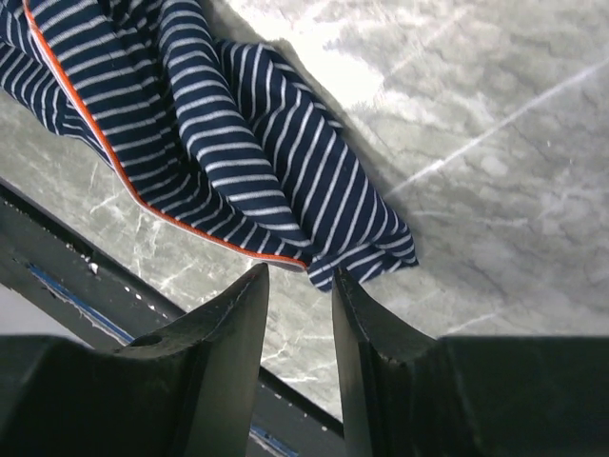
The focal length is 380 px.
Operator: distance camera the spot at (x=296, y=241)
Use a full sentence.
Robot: The distance between the lens and the spot at (x=296, y=241) is 0.161 m.
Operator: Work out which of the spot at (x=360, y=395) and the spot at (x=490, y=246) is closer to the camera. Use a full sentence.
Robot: Looking at the spot at (x=360, y=395) and the spot at (x=490, y=246), the camera sits closer to the spot at (x=360, y=395).
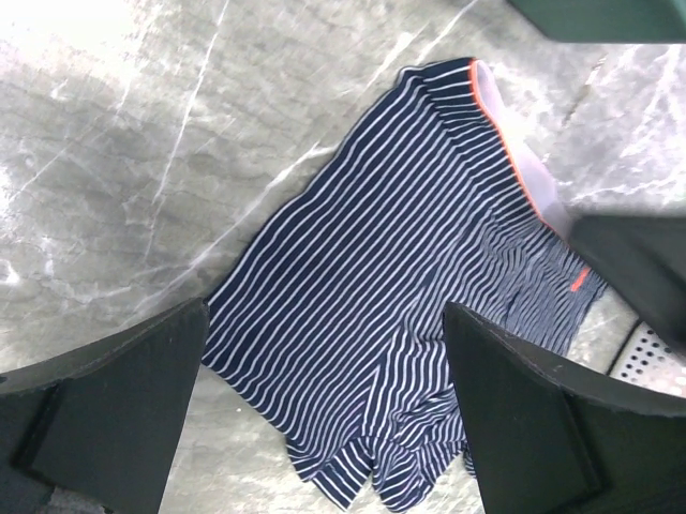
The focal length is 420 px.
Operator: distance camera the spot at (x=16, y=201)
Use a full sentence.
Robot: The distance between the lens and the spot at (x=16, y=201) is 0.147 m.
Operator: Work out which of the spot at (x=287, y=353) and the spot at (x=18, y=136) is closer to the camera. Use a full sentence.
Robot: Looking at the spot at (x=287, y=353) and the spot at (x=18, y=136), the camera sits closer to the spot at (x=18, y=136).
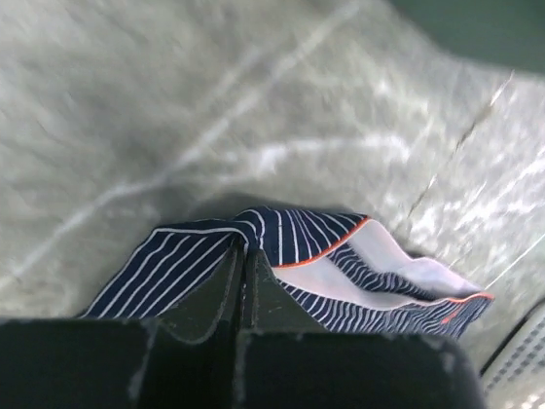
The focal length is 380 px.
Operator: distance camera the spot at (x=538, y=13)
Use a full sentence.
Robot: The distance between the lens and the spot at (x=538, y=13) is 0.107 m.
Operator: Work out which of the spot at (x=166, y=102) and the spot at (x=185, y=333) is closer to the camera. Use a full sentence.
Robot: Looking at the spot at (x=166, y=102) and the spot at (x=185, y=333), the camera sits closer to the spot at (x=185, y=333).
